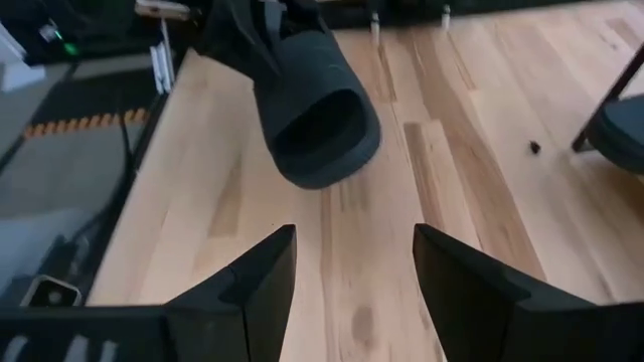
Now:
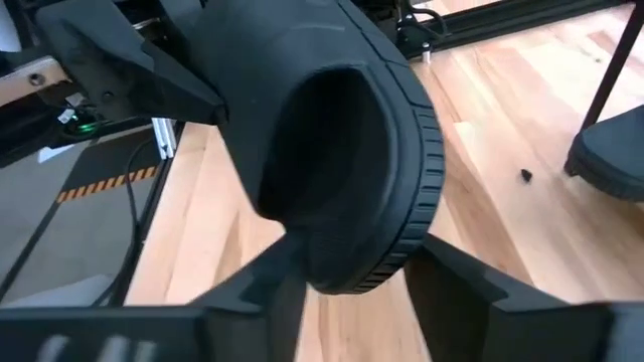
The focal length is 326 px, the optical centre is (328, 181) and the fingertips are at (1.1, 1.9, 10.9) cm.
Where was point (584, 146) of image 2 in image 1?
[608, 121]
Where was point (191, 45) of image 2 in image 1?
out of view
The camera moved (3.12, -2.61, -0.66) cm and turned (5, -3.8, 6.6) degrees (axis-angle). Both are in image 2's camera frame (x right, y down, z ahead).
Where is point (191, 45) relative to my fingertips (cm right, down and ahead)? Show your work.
Same point in image 1: out of view, so can't triangulate
Depth ≈ 12.5 cm
Right of the camera = (x - centre x) * depth / focal length = (191 - 328) * 12.5 / 326 = -5.3 cm
Down from the camera = (y - centre y) * depth / focal length = (45 - 181) * 12.5 / 326 = -5.2 cm
From the fingertips = (right, down, depth) - fingertips = (-5.3, -5.2, 12.5) - (1.1, 1.9, 10.9) = (-6.4, -7.1, 1.6) cm
Between the fingers? no
